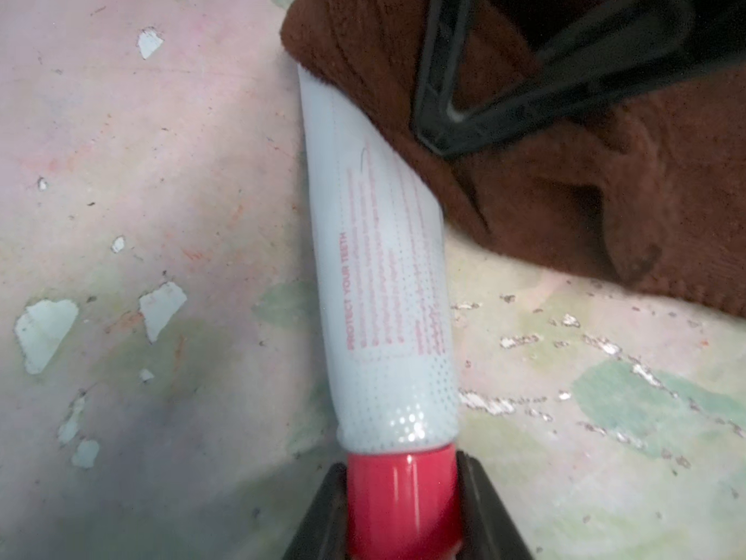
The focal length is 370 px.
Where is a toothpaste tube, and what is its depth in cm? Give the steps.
Pixel: (372, 203)
Edge pixels: (321, 317), (447, 306)
Apparent size = sqrt((447 - 321)**2 + (317 - 306)**2) = 126 px
True size ~ 3.2 cm
Distance from the camera = focal length * true size / apparent size = 370 * 3.2 / 126 = 9.4 cm
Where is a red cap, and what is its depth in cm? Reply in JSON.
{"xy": [405, 506], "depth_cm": 7.1}
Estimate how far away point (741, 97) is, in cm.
11.9
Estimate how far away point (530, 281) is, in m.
0.110
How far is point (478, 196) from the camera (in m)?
0.109
